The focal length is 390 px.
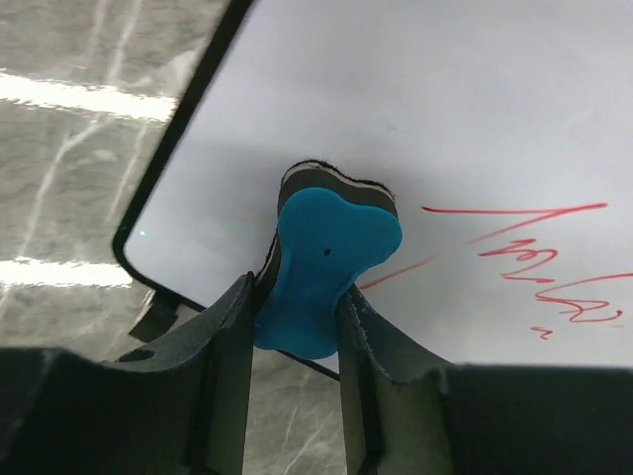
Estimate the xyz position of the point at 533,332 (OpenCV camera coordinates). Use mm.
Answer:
(90, 38, 158)

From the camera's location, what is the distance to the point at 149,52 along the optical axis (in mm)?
181

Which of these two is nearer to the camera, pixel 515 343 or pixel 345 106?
pixel 345 106

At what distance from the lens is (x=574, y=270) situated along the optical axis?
13.7cm

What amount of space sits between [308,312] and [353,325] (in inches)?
1.38

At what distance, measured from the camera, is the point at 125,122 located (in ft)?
0.600

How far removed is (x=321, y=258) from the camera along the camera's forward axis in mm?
118

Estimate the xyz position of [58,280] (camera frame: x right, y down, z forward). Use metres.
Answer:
(-0.124, 0.020, 0.186)

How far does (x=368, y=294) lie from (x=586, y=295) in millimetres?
81

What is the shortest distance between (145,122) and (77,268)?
7.9 centimetres

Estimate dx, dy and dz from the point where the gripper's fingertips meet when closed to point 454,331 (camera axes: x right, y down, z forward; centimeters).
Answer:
(6.4, 2.0, 1.2)

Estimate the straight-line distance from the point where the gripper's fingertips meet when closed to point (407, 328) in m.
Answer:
0.050

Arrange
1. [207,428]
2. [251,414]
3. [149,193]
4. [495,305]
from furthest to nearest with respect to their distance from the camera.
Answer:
1. [251,414]
2. [149,193]
3. [495,305]
4. [207,428]

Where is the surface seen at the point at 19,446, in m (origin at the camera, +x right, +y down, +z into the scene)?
(-0.026, 0.018, 0.034)

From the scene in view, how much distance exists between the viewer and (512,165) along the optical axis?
0.118 m

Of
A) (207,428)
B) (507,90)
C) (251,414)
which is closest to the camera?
(207,428)

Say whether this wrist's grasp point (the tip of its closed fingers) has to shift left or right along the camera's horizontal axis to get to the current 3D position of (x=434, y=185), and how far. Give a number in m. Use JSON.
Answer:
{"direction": "right", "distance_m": 0.045}

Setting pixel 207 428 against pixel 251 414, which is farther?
pixel 251 414

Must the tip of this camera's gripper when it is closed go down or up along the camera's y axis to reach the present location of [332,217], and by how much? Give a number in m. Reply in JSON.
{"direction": "up", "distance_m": 0.024}

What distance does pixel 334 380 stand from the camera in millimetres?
240

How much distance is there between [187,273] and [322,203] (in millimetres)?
109

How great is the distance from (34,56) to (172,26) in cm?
6.1

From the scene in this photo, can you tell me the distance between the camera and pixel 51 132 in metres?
0.175

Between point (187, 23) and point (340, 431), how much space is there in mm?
248

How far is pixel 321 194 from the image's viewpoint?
10.7 cm

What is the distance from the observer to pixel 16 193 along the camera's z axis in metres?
0.175

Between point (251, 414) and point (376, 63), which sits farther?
point (251, 414)
